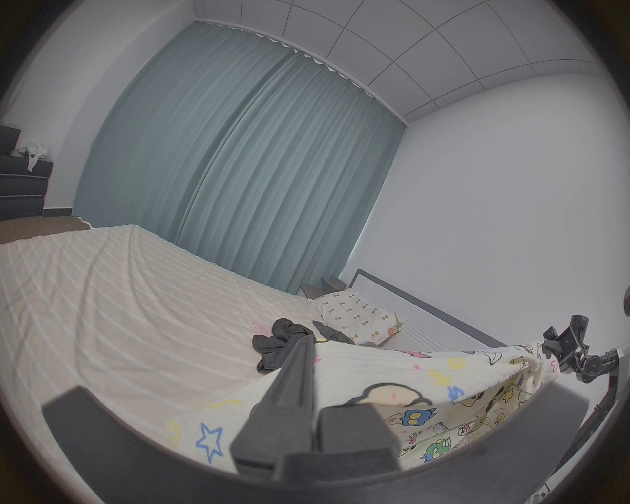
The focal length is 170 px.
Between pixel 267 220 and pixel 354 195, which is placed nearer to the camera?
pixel 267 220

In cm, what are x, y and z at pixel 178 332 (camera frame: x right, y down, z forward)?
(-47.0, 27.8, 45.6)

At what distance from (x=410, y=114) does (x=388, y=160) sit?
76.4 centimetres

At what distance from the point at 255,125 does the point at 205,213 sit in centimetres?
96.8

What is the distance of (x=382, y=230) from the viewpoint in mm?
1582

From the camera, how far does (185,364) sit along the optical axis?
360 millimetres

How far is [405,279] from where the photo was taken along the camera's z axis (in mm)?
1110

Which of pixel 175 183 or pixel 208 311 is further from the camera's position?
pixel 175 183

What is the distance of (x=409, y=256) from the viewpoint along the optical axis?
1162 millimetres

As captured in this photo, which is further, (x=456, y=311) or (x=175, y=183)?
(x=175, y=183)

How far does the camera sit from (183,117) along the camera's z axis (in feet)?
3.622

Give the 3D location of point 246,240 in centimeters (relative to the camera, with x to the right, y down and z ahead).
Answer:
(-63.7, -10.7, 154.1)

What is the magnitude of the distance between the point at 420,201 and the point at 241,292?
1.539m

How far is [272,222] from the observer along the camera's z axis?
62.38 inches

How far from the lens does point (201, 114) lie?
115.8 cm

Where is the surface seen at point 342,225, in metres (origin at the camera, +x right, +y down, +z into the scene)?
(0.302, -0.292, 1.827)

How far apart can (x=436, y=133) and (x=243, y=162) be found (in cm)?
195.9

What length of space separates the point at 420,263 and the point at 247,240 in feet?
4.773

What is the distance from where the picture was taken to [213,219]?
4.627 ft

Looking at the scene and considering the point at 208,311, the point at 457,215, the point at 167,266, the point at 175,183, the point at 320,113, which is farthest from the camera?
the point at 320,113

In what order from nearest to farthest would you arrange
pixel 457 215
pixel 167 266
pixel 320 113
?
pixel 167 266
pixel 457 215
pixel 320 113

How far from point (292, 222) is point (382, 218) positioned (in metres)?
0.910

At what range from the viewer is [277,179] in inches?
60.08
